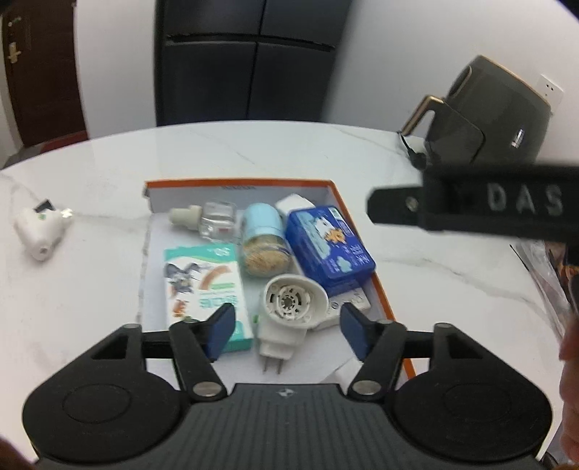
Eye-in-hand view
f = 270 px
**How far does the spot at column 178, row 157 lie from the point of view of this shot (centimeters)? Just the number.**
39.2

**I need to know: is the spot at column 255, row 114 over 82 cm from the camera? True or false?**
true

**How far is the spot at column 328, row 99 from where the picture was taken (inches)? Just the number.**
52.5

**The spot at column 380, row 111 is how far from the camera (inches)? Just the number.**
39.7

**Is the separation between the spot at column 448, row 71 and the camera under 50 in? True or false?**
true

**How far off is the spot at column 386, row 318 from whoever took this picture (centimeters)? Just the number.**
23.0

